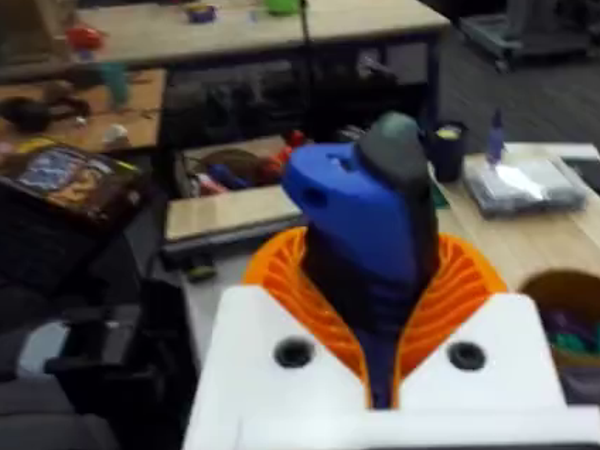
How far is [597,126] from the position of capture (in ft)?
9.558

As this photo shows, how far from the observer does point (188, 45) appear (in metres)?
2.203

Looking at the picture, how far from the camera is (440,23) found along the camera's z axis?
220.9cm

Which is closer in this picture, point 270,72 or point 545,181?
point 545,181

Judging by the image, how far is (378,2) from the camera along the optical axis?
2.564 meters

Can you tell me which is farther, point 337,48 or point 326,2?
point 326,2

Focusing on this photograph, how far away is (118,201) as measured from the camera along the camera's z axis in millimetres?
962

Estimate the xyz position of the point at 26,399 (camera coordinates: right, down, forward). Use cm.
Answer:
(-22.8, 14.7, 46.9)

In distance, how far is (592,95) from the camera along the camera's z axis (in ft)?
10.767

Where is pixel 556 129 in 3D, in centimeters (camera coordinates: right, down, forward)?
(153.5, -57.4, 293.1)

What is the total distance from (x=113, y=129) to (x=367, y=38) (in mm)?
1174

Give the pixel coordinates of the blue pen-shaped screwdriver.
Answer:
(367,234)

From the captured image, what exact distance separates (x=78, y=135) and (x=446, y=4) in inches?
158.20

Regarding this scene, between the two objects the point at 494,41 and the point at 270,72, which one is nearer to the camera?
the point at 270,72

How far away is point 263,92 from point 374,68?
658 millimetres

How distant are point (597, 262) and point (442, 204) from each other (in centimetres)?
28.5

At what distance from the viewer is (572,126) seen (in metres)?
2.945

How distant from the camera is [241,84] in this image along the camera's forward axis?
2967 mm
